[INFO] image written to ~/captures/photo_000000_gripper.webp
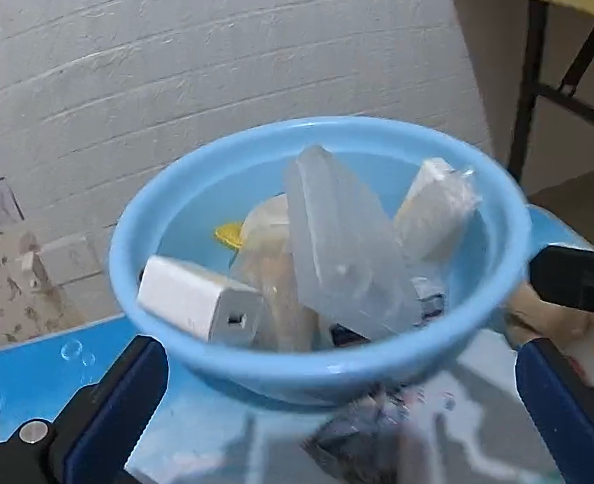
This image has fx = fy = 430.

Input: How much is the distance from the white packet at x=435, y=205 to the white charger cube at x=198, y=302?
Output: Around 14.5 cm, point to point.
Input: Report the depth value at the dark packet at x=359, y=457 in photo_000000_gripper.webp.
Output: Looks like 19.6 cm.
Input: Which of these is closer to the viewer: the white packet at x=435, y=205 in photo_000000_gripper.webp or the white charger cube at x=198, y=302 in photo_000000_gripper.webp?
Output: The white charger cube sits closer.
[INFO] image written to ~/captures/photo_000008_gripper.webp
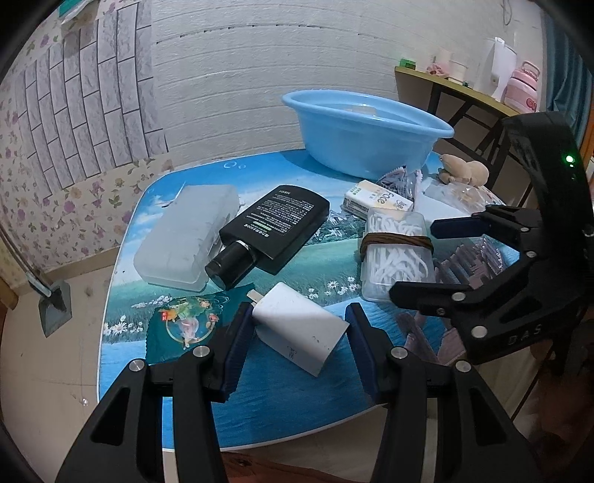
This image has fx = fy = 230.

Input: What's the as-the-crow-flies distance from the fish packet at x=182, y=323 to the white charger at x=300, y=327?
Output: I get 8.4 cm.
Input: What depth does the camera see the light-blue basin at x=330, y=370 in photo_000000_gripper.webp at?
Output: Around 15.9 cm.
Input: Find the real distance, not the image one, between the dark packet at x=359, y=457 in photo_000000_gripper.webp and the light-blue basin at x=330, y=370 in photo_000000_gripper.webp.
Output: I get 7.3 cm.
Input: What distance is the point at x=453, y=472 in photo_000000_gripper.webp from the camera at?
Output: It's 20.0 cm away.
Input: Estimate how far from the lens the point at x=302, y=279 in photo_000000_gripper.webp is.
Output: Estimated at 18.9 cm.
